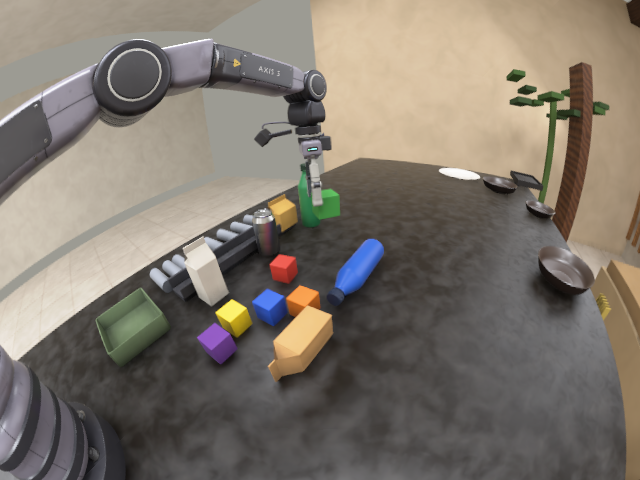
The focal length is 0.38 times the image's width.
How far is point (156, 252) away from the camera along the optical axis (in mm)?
2595

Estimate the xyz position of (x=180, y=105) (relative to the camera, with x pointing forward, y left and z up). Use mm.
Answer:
(5214, 3889, 3750)

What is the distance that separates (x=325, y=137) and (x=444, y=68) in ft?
9.63

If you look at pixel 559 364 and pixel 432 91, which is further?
pixel 432 91

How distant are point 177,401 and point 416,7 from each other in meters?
3.77

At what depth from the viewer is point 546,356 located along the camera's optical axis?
25.7cm

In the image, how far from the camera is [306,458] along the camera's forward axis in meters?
0.21

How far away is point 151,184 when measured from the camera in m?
5.19

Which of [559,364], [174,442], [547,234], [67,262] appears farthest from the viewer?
[67,262]

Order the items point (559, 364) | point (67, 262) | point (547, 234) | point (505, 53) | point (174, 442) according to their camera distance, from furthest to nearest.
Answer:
point (67, 262)
point (505, 53)
point (547, 234)
point (559, 364)
point (174, 442)

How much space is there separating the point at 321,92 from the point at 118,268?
328.6cm

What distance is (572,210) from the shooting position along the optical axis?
37.84 inches

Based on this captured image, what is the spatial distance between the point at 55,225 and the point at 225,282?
631.4 centimetres

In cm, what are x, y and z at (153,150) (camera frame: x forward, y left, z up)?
(498.0, 436.9, 234.9)

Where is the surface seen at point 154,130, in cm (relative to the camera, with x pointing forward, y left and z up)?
(482.6, 433.5, 286.8)

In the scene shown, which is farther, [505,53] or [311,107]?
[505,53]

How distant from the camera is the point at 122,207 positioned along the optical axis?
460.6cm

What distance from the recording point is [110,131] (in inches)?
149.74

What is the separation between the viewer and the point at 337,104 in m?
3.10

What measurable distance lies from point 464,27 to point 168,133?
22.324 feet

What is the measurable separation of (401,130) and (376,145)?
0.43 meters

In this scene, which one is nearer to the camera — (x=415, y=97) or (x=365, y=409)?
(x=365, y=409)

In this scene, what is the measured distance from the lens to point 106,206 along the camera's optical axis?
165.91 inches
